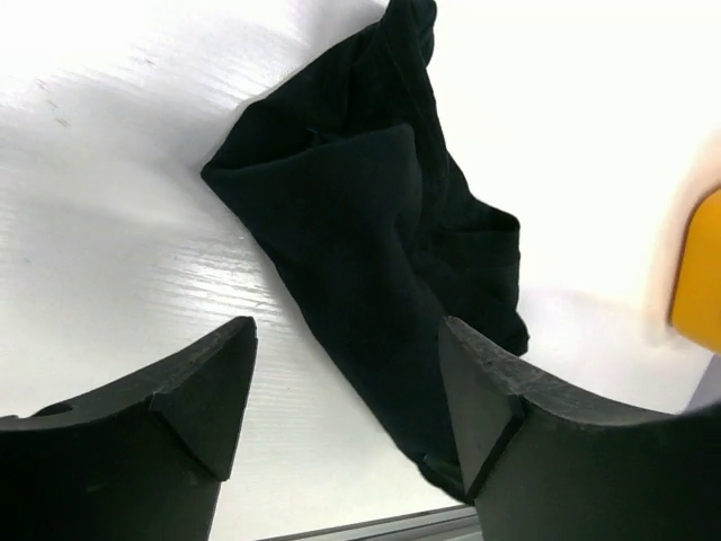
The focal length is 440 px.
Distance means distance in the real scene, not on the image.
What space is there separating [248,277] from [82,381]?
87 millimetres

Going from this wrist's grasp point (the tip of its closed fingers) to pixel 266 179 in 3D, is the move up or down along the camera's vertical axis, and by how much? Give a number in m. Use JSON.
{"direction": "up", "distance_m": 0.058}

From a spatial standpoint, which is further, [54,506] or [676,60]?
[676,60]

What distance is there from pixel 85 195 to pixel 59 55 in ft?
0.164

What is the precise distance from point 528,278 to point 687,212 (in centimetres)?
24.4

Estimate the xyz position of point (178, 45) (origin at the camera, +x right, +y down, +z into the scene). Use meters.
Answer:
(-0.074, -0.092, 0.174)

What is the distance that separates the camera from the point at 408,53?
197mm

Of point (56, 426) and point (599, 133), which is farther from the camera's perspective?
point (599, 133)

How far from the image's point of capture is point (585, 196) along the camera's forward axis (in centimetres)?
35.1

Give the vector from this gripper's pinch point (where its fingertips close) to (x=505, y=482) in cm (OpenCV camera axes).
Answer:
(4.1, 3.5, -4.2)

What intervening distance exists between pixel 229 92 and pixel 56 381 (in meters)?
0.147

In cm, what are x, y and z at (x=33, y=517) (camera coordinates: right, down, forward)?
(-4.8, 3.5, 6.3)

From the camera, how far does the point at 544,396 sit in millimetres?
84

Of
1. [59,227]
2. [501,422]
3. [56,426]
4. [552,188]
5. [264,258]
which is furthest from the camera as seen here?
[552,188]

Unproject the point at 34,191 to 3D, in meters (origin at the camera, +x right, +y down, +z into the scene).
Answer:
(-0.125, -0.033, 0.165)

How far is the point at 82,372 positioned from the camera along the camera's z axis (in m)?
0.195

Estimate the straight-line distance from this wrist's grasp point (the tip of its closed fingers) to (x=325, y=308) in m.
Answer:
0.078

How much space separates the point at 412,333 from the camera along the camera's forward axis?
234mm

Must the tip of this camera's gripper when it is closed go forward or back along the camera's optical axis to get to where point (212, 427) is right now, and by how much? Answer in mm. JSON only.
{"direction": "back", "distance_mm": 33}

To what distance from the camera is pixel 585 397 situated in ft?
0.260

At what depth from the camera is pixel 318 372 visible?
0.266m

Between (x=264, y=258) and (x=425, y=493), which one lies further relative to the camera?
(x=425, y=493)

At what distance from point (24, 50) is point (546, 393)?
0.195m

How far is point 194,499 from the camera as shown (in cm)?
11.4

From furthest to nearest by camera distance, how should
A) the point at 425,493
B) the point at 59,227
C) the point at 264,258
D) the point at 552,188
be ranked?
1. the point at 425,493
2. the point at 552,188
3. the point at 264,258
4. the point at 59,227

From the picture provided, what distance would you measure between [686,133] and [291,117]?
1.295 feet

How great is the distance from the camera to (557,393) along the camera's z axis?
0.082m
